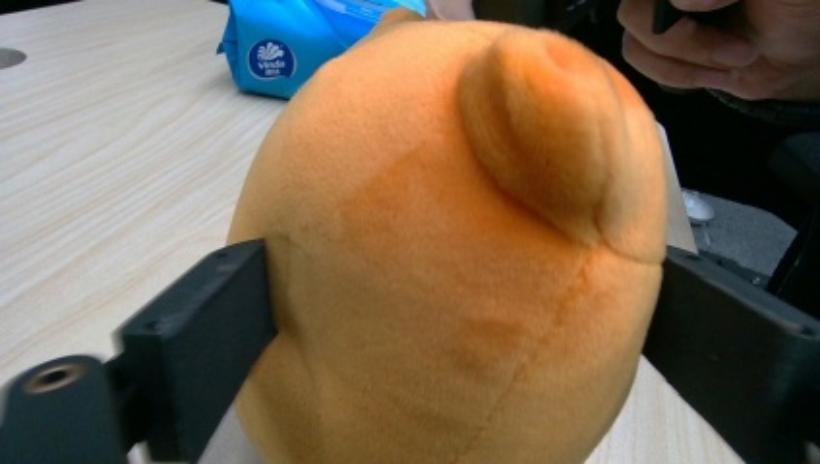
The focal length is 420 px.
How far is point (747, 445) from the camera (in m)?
0.068
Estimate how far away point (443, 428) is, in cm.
7.0
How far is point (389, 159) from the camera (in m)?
0.071
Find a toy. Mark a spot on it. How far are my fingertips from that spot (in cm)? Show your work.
Where the fingertips would meet: pixel (445, 260), depth ≈ 11.4 cm
Toy: pixel (455, 252), depth ≈ 6.8 cm
Ahead = object depth − fingertip depth = 6.8 − 11.4 = -4.6 cm
Right of the fingertips ≈ -0.2 cm
Down from the fingertips ≈ -0.4 cm
Distance = √(ahead² + right² + down²) = √((-4.6)² + (-0.2)² + (-0.4)²) = 4.6 cm
